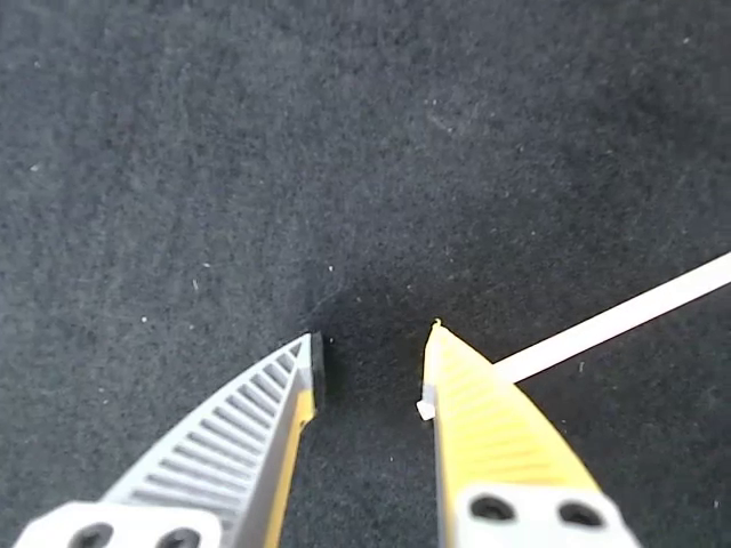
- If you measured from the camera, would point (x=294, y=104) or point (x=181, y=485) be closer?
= point (x=181, y=485)
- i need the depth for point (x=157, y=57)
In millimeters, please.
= 109
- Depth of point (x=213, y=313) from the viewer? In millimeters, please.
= 120
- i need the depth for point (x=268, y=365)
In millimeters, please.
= 107
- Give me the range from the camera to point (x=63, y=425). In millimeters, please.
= 125
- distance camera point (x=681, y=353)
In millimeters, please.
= 124
